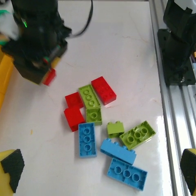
Query: what's the in-plane offset to the blue bricks at column 127, row 173 from the tool tip's line
A) left by 1.9 inches, up by 6.6 inches B) right by 1.9 inches, up by 6.6 inches C) right by 1.9 inches, down by 6.6 inches D) left by 1.9 inches, down by 6.6 inches
Result: C)
Query: Is the blue bricks at column 127, row 173 beyond where the jaws end up after a 2.7 inches advance along their pointing direction?
A) No B) Yes
Result: B)
